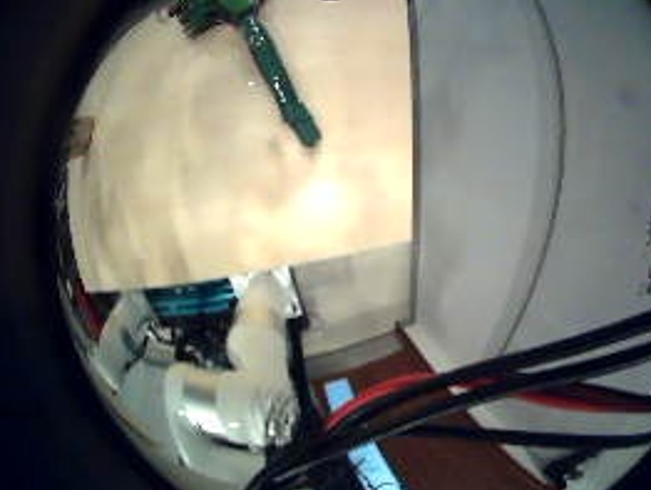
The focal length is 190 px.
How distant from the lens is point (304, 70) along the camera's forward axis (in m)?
0.264

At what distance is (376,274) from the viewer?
4.424 feet

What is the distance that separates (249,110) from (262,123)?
0.113 feet

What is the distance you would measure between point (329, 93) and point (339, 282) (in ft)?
3.865

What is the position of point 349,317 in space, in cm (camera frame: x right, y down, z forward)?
(16.4, 57.8, 147.0)

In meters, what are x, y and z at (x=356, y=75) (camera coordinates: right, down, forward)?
(0.033, -0.320, 0.271)

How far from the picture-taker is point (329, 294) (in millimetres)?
1360

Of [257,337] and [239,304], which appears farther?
[239,304]

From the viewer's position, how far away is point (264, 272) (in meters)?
0.441

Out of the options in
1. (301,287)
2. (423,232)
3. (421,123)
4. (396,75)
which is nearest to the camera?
(396,75)

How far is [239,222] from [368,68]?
38.8cm

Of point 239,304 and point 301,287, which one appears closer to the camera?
point 239,304

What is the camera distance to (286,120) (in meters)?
0.279

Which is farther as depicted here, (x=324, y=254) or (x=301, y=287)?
(x=301, y=287)

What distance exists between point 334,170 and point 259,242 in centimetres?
20.0

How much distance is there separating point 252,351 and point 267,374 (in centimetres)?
4.1

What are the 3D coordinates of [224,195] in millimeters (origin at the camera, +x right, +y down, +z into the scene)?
(-191, -85, 337)

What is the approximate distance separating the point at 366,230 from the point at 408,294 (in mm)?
1328

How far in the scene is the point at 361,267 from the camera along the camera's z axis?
130.6 cm

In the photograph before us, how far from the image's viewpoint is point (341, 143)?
1.053 feet

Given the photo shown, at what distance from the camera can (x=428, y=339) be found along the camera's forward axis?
1.285m

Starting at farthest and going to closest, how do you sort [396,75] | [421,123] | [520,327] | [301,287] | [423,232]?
1. [301,287]
2. [423,232]
3. [421,123]
4. [520,327]
5. [396,75]

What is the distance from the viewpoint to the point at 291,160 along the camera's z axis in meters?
0.328
